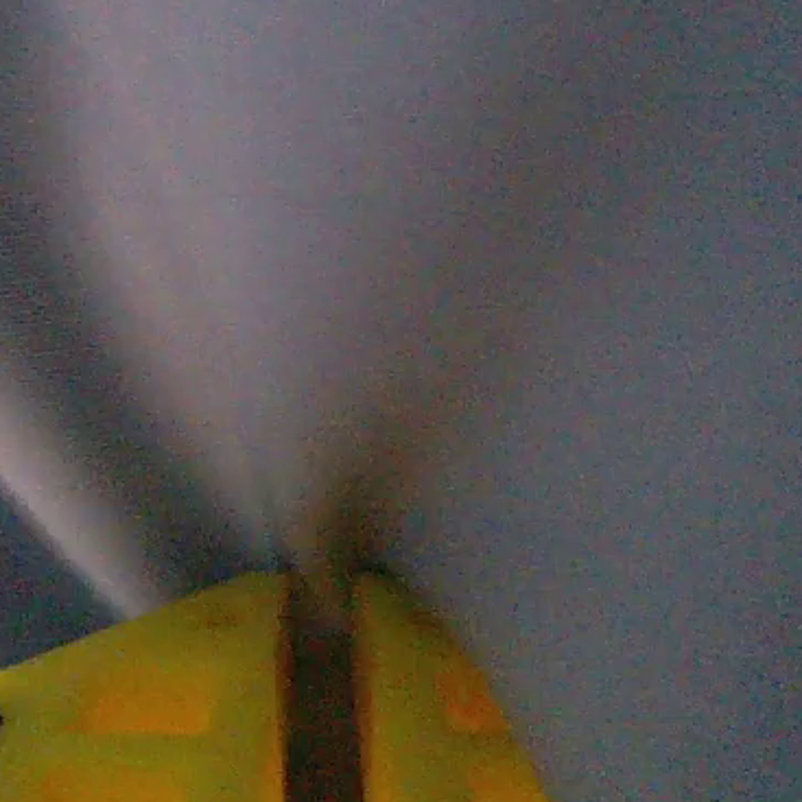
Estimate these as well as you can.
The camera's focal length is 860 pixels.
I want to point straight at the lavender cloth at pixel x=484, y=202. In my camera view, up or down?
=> up
